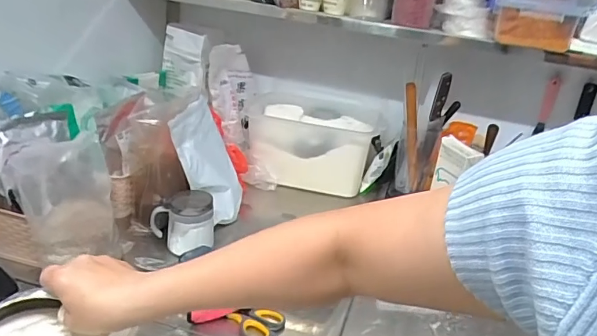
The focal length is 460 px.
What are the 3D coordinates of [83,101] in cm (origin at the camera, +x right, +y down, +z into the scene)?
(-44.3, -13.8, 98.2)

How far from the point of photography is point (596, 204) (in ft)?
0.643

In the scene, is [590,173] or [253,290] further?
[253,290]

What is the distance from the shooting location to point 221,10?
1.124 meters

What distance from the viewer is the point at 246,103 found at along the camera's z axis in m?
1.345

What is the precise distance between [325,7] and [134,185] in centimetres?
56.4

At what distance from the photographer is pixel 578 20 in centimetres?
85.2

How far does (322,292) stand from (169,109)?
2.189 ft

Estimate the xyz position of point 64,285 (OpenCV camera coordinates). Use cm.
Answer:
(-21.8, 11.0, 44.7)

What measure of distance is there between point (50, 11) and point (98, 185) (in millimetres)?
818

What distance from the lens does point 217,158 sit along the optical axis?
104.1cm

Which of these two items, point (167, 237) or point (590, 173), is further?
point (167, 237)

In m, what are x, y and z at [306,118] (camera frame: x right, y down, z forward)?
(0.025, -0.145, 1.342)

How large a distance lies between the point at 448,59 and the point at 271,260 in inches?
31.70

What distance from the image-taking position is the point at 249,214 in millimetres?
1148

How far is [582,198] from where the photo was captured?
0.664 feet

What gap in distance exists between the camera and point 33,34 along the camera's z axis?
56.09 inches

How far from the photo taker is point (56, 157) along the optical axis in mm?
760

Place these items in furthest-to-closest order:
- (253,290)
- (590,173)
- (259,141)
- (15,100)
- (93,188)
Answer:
(259,141) > (15,100) > (93,188) > (253,290) > (590,173)

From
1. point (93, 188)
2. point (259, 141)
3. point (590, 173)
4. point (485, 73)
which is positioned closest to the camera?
point (590, 173)

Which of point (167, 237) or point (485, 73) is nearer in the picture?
point (167, 237)

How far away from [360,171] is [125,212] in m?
0.567

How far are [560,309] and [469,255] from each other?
0.063m
